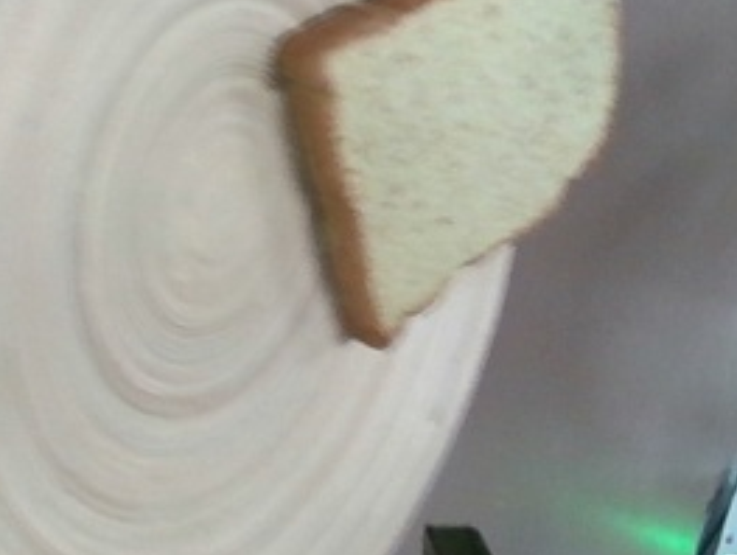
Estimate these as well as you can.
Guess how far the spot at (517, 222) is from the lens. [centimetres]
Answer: About 41.1 cm
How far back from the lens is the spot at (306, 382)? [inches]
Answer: About 14.9 in
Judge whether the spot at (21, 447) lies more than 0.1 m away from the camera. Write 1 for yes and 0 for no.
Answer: 1
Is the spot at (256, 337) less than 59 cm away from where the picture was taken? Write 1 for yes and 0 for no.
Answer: 1
